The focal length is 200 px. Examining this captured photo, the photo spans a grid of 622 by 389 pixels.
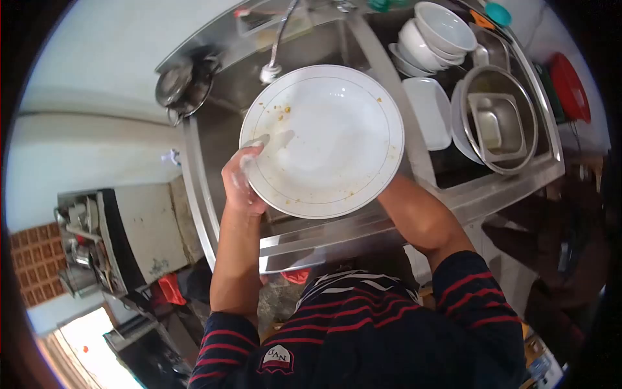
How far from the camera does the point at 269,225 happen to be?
76.0cm

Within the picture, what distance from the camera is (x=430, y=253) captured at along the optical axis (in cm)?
31.3

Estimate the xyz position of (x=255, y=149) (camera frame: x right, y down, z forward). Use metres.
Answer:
(-0.074, -0.064, 0.248)

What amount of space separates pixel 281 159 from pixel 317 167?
5.5cm

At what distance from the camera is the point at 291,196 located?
10.11 inches

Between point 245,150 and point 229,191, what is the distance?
5.8 centimetres

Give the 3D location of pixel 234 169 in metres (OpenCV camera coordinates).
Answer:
(-0.102, -0.038, 0.245)

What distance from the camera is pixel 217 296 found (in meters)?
0.300

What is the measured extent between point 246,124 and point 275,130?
0.045 meters

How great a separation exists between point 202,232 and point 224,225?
273 millimetres

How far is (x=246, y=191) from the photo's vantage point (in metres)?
0.259

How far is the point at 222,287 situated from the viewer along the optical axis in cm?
29.4

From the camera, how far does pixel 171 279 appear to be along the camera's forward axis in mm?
1498

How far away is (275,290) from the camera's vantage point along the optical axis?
5.079 feet

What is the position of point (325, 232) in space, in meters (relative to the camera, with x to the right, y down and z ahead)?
(0.029, 0.075, 0.438)

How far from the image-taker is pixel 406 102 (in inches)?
14.17

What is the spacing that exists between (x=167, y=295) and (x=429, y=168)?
2.247m
